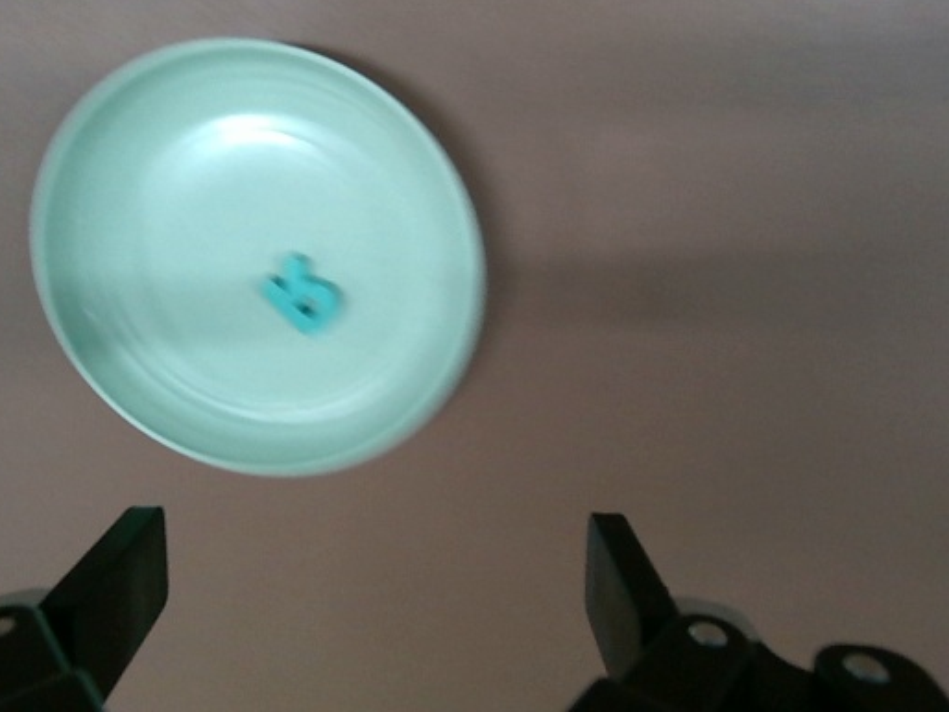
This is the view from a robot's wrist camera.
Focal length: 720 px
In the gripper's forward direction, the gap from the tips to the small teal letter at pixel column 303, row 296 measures 17 cm.
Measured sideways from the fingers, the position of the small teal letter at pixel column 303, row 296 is 4 cm to the left.
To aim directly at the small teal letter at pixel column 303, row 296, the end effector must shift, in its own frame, up.
